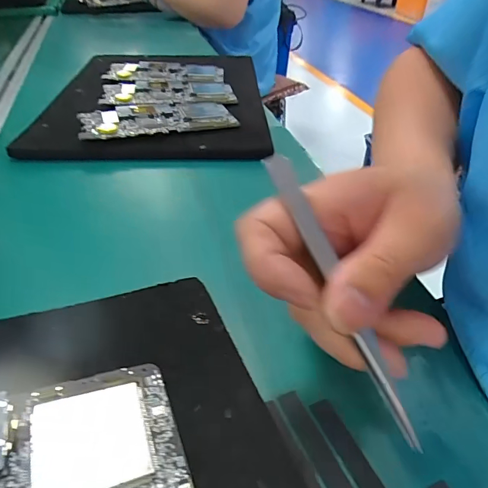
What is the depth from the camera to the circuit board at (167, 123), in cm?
42.4
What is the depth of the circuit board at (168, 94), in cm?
49.8
